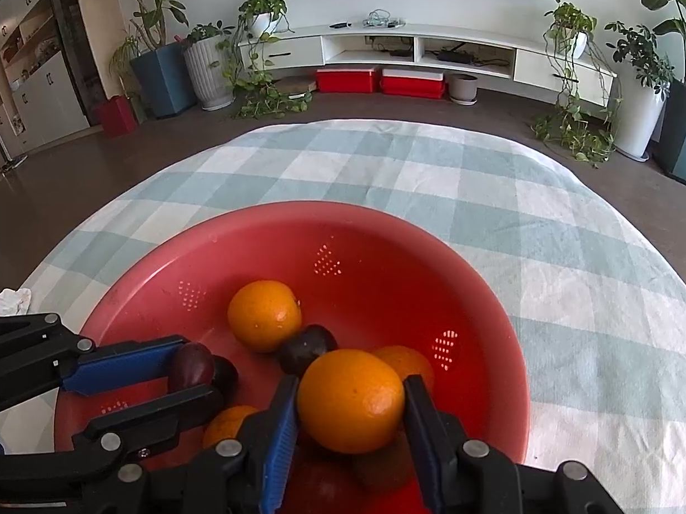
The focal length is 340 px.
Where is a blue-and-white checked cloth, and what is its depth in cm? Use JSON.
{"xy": [634, 393], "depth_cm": 14.3}
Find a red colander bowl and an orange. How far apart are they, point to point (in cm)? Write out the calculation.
Red colander bowl: pixel (368, 275), depth ≈ 17.4 cm
Orange: pixel (349, 403), depth ≈ 10.1 cm
Gap across the image ≈ 4.5 cm
Depth gap = 17.4 − 10.1 = 7.3 cm
Distance = √(gap across the image² + depth gap²) = √(4.5² + 7.3²) = 8.6 cm
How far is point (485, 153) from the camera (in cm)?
30.8
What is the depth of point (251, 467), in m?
0.074
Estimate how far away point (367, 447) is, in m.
0.103
